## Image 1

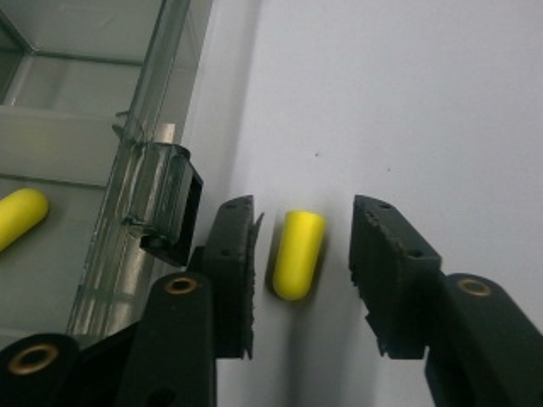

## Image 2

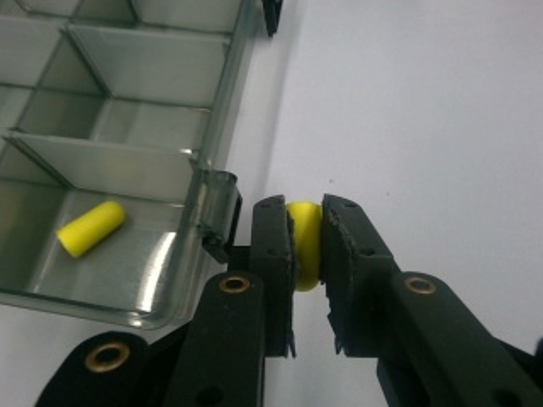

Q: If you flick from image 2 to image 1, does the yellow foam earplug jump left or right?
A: right
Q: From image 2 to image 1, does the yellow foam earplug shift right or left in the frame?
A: right
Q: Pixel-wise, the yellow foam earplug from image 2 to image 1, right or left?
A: right
